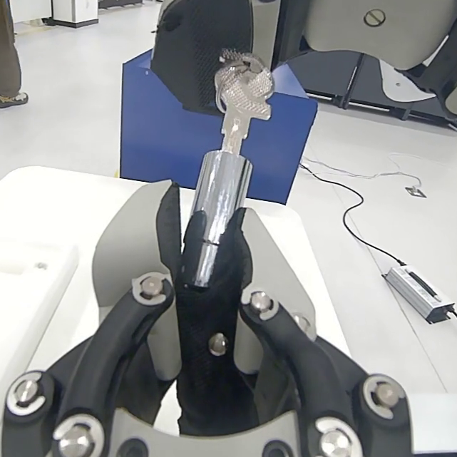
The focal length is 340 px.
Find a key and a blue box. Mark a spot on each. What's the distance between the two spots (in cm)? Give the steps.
Key: at (245, 83), depth: about 14.1 cm
Blue box: at (166, 140), depth: about 74.9 cm
Difference across the image: about 15.4 cm
Depth difference = 74.9 - 14.1 = 60.8 cm
Distance = sqrt(difference across the image^2 + depth difference^2) = sqrt(15.4^2 + 60.8^2) = 62.7 cm
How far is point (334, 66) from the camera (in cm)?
380.4
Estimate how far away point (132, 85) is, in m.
0.698
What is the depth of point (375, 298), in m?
1.422
